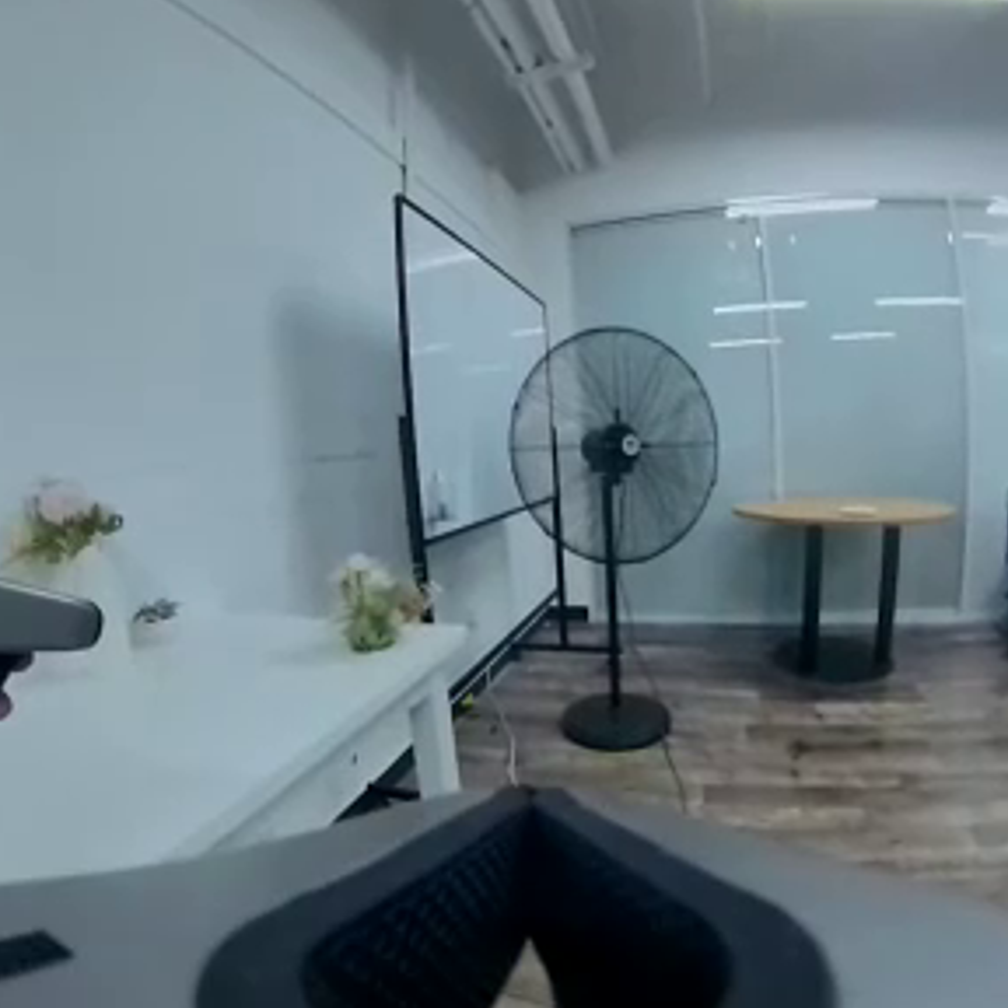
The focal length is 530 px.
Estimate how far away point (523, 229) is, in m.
2.933
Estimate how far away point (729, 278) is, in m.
2.678
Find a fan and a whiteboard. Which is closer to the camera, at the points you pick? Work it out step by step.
Fan: at (610, 421), depth ≈ 179.9 cm
Whiteboard: at (477, 334), depth ≈ 162.7 cm
Compare the depths: 162.7 < 179.9
Closer to the camera: whiteboard
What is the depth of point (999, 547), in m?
2.442
